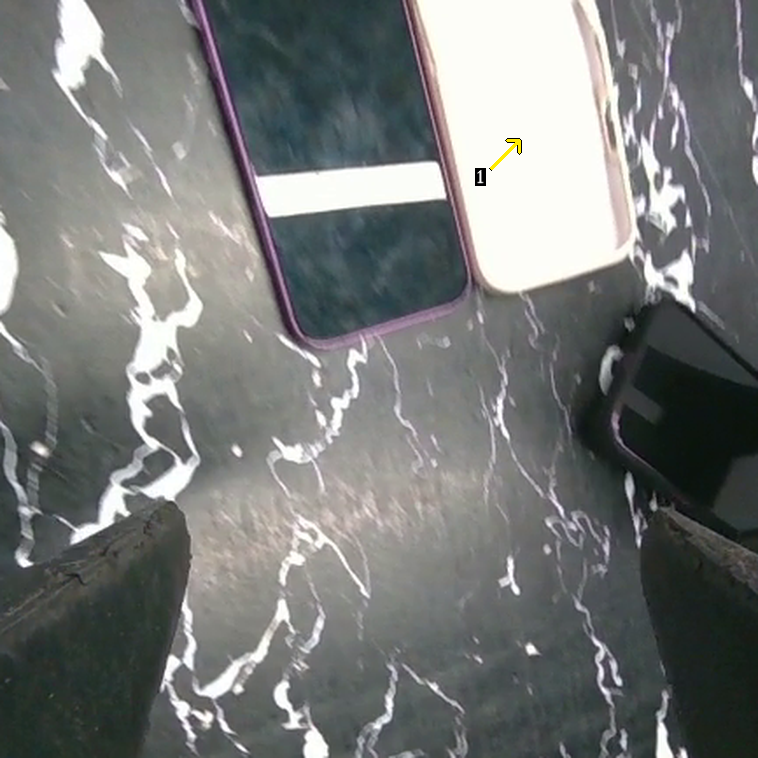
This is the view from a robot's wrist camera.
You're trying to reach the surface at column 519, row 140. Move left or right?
Right.
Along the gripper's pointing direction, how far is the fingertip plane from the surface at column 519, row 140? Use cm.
19 cm.
